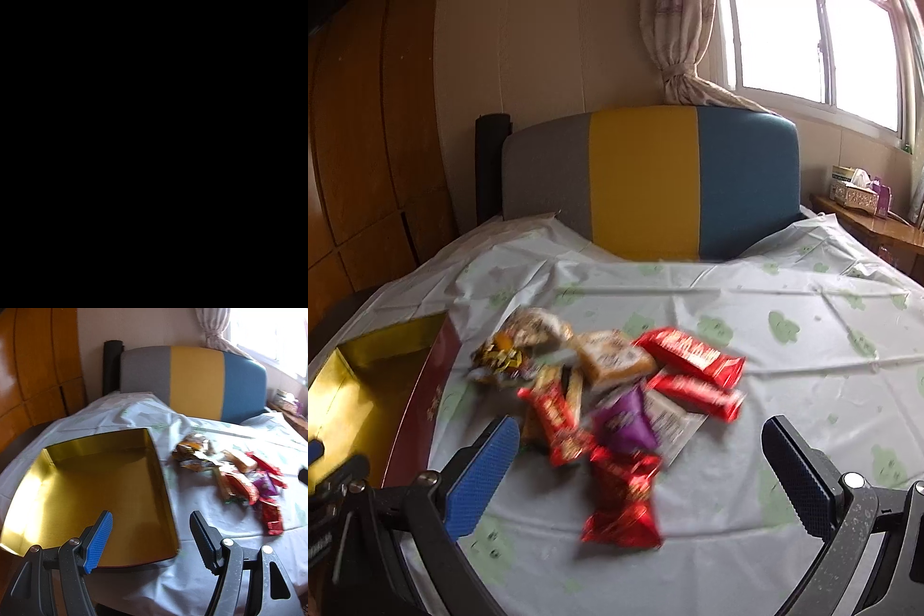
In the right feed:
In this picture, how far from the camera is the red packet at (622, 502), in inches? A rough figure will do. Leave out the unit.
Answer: 6
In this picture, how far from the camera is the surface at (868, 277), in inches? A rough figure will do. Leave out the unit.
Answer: 18
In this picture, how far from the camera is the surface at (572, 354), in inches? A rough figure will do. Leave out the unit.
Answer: 13
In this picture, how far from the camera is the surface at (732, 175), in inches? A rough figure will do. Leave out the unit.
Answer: 33
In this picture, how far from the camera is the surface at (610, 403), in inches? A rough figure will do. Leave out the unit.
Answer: 10
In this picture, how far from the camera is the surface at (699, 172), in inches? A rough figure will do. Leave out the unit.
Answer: 34
